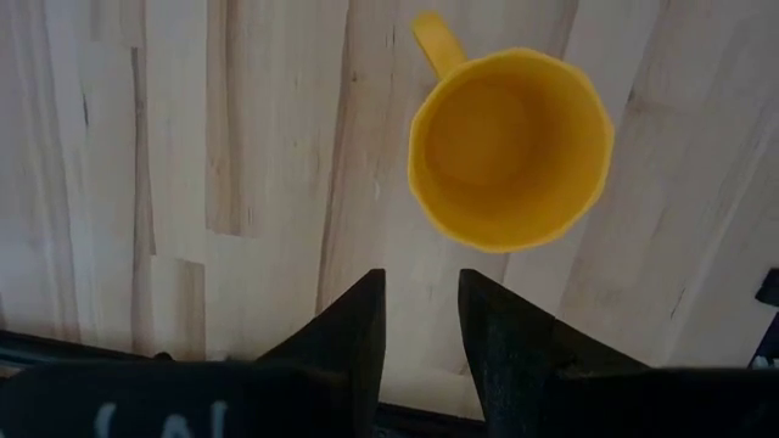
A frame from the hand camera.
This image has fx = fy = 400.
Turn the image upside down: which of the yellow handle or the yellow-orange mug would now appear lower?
The yellow handle
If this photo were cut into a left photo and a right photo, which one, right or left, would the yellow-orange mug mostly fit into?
Right
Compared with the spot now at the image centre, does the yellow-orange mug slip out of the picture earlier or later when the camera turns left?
Earlier
